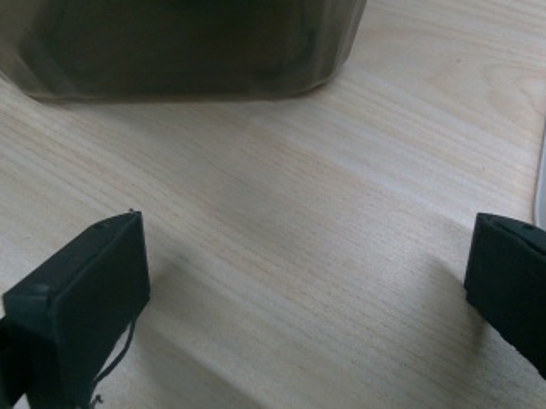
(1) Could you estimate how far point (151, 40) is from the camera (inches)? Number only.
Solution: 4.1
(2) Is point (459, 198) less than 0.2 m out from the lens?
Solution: Yep
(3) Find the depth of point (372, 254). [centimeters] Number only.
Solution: 10.7
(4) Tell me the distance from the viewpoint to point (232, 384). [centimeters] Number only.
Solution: 9.1
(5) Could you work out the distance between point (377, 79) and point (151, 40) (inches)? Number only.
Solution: 3.2
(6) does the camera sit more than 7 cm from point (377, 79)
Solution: Yep
